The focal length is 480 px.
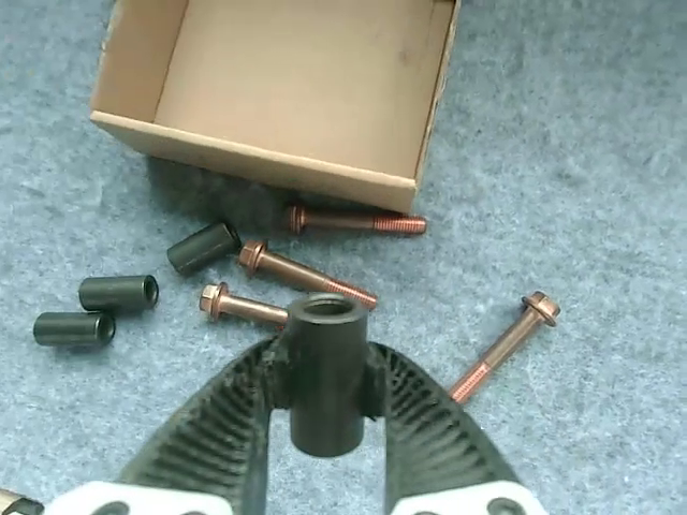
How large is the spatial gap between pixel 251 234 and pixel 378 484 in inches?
5.74

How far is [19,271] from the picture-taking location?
0.267 meters

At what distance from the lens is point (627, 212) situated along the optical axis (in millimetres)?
255

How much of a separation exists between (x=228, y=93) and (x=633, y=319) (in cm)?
24.8

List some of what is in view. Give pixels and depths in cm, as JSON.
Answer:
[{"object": "box", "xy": [259, 171], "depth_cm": 23.9}, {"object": "black sleeve", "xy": [322, 398], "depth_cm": 11.3}]

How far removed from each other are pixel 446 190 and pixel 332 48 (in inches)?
3.99

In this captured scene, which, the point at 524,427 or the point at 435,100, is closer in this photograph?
the point at 435,100

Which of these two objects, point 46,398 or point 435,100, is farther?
point 46,398

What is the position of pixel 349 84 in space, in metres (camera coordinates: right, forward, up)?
(-0.004, 0.267, 0.096)

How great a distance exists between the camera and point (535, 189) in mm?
258

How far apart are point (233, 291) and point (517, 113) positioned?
182 millimetres

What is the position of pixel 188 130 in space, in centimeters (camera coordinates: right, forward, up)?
(-9.3, 26.9, 7.1)

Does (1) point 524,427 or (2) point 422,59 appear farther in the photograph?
(2) point 422,59

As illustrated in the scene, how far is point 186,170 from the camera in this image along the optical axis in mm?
269

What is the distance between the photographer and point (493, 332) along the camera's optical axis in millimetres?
252

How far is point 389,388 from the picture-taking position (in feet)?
0.353

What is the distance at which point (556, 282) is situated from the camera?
0.253 metres

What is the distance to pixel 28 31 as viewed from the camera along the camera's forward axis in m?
0.281
